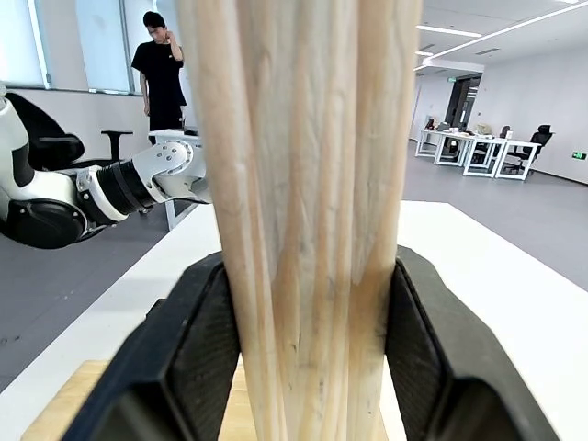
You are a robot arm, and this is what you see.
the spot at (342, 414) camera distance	3.4 in
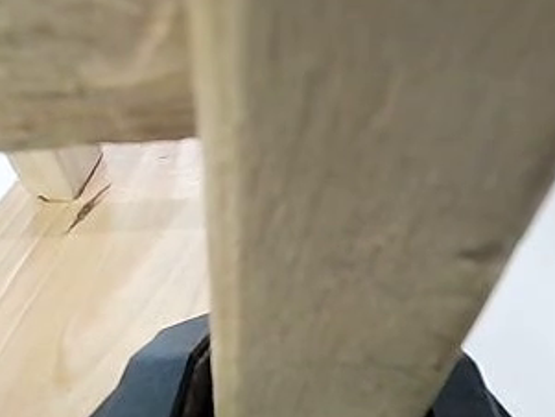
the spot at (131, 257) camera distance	9.0 in
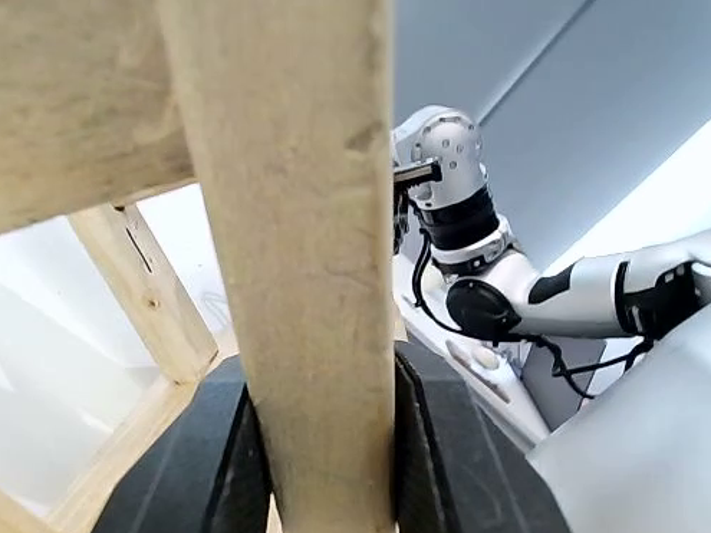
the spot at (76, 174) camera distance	2.9 in
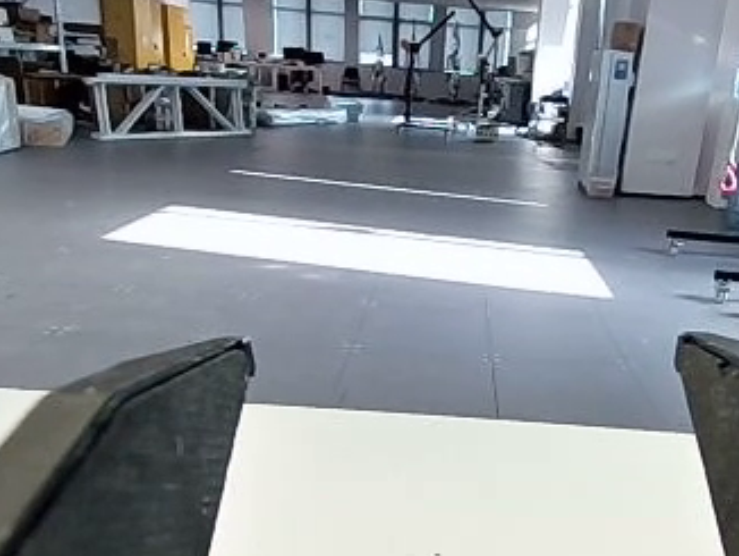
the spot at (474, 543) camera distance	11.8 in
